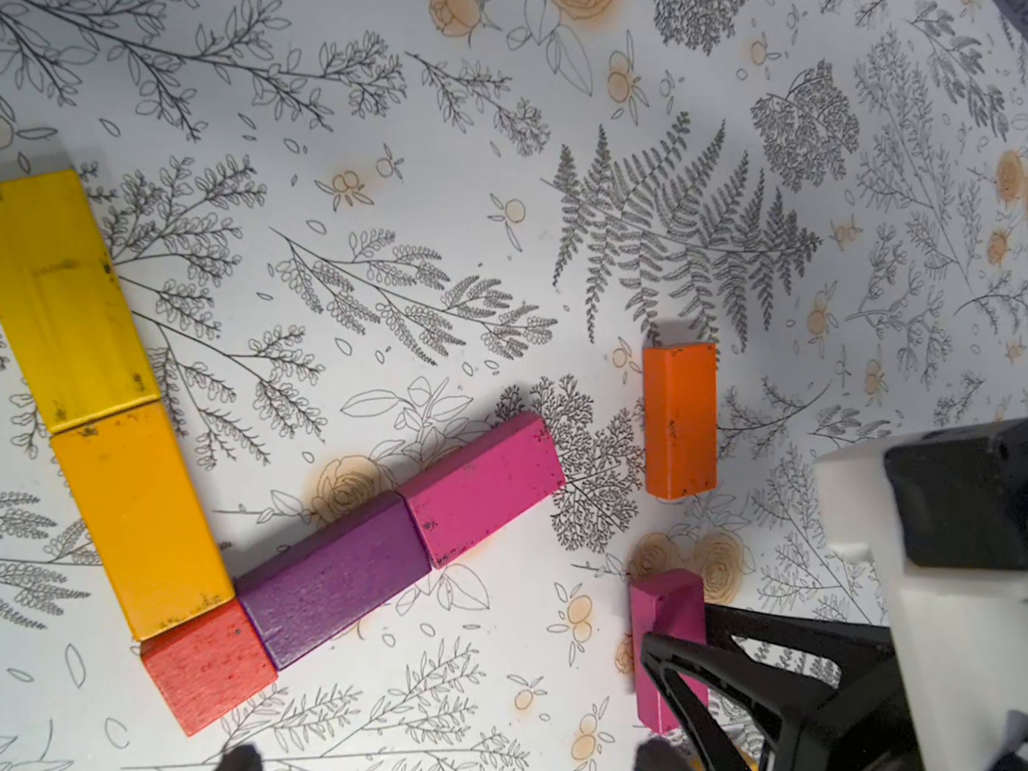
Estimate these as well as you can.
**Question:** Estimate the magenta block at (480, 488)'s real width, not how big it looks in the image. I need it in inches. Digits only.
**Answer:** 1.2

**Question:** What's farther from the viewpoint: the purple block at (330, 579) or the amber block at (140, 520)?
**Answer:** purple block

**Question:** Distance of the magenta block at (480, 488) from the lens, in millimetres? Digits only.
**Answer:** 216

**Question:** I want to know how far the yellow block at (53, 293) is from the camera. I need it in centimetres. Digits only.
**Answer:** 15.6

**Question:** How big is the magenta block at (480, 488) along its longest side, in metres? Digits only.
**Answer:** 0.060

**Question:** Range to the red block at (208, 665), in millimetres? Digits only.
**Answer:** 182

